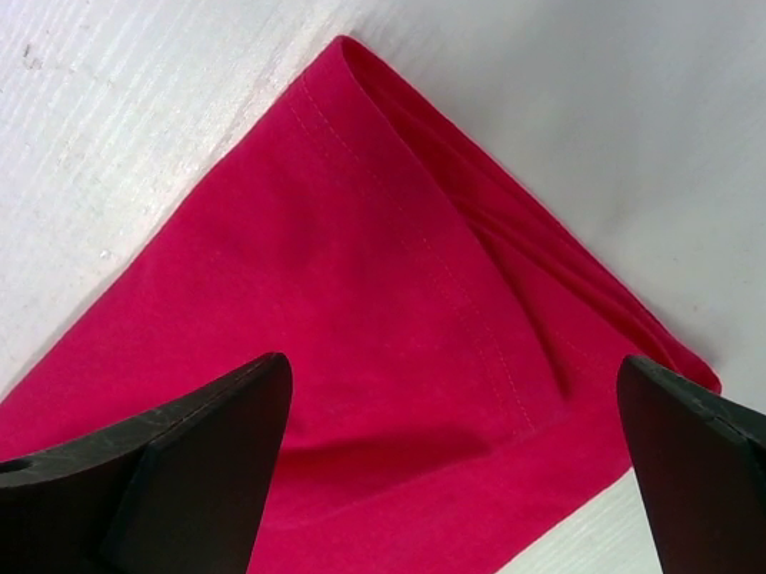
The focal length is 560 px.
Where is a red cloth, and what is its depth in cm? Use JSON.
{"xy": [455, 339], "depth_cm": 19.2}
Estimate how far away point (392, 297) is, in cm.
18.7
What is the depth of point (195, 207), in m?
0.175
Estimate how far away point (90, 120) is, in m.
0.165
